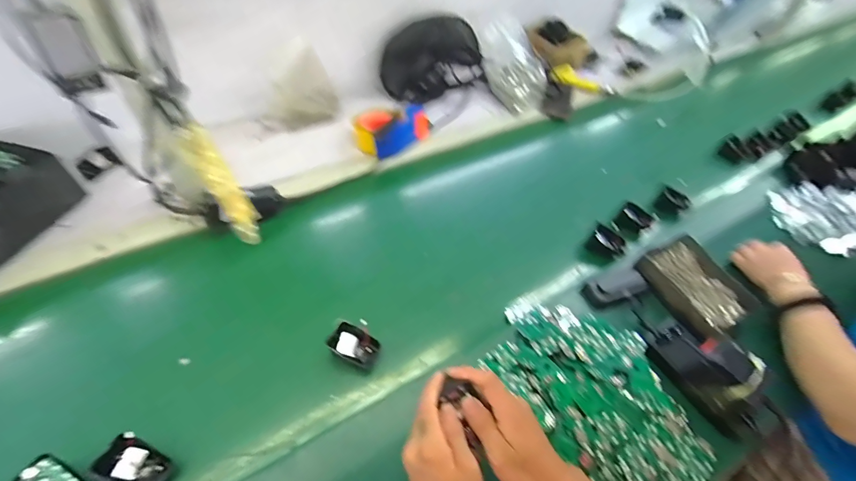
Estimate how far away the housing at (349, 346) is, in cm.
52.2
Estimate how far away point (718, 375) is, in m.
0.49
